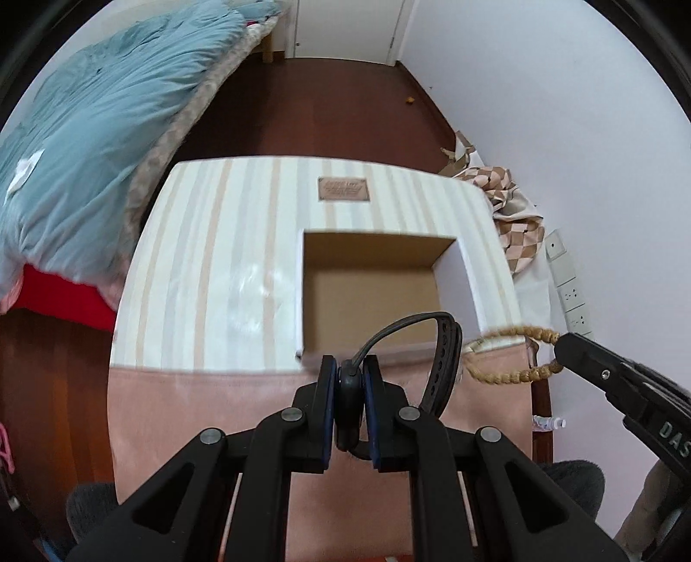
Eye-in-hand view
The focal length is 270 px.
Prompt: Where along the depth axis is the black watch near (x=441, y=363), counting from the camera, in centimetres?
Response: 11.4 centimetres.

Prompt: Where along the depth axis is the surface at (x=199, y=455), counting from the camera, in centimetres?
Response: 5.7 centimetres.

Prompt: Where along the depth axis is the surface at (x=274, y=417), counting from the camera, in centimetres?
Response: 7.8 centimetres.

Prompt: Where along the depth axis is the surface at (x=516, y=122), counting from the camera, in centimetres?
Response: 71.8 centimetres.

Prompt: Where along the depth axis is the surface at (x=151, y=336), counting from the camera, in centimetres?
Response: 25.2 centimetres.

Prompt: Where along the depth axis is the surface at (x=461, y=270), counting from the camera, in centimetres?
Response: 27.3 centimetres.

